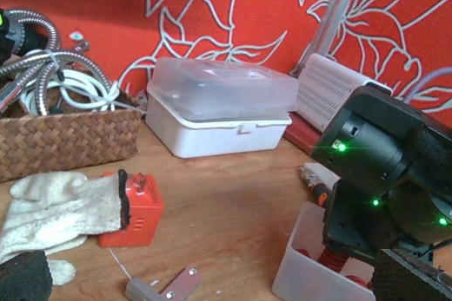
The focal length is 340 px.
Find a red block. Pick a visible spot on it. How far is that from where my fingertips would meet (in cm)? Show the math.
Where the fingertips would meet: pixel (210, 267), depth ≈ 9.5 cm
Red block: pixel (134, 210), depth ≈ 34.6 cm
Ahead = object depth - fingertip depth = 34.6 - 9.5 = 25.1 cm
Right of the fingertips ≈ -7.6 cm
Down from the fingertips ≈ 2.9 cm
Distance = sqrt(ahead^2 + right^2 + down^2) = sqrt(25.1^2 + (-7.6)^2 + 2.9^2) = 26.4 cm
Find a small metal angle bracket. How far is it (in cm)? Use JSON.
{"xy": [152, 300], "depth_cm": 30.2}
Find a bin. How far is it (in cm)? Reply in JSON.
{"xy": [315, 283], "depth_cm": 33.7}
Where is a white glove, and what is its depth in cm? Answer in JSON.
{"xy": [54, 210], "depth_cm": 33.4}
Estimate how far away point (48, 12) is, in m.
0.520
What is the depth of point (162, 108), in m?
0.581
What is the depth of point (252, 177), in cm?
58.6
